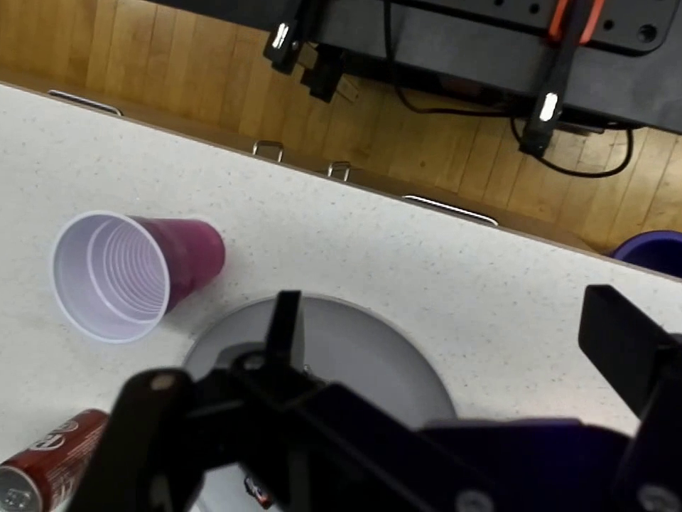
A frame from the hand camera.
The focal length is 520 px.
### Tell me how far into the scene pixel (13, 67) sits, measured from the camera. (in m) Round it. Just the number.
1.49

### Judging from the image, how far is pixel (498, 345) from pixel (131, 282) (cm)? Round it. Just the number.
30

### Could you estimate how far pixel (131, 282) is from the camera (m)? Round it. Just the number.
0.42

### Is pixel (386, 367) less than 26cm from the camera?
nope

